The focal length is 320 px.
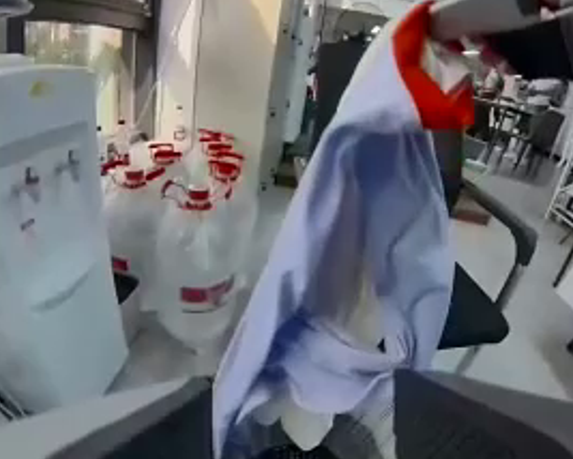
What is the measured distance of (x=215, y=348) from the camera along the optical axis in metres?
1.047

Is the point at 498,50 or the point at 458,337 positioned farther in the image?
the point at 458,337

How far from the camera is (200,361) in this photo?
98.8 cm

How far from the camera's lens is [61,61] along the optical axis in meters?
1.184

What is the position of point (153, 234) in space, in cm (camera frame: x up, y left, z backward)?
(-1.7, 40.7, -95.8)

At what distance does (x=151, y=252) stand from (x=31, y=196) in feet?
1.649

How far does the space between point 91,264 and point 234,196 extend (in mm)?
512

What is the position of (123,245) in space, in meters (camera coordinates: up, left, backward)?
(-0.054, 0.528, -0.995)

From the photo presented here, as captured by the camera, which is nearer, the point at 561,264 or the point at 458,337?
the point at 458,337

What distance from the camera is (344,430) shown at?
0.638 m

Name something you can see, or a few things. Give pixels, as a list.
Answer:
- white water dispenser (18, 226)

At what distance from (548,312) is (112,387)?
207.9cm

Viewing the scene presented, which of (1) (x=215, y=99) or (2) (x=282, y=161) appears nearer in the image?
(1) (x=215, y=99)

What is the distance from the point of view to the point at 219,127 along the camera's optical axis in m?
1.723

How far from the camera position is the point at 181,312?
97.4cm

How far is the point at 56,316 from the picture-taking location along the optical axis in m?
0.585

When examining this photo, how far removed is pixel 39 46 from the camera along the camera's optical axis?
101.7 cm

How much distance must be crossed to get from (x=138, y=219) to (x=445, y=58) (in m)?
0.980
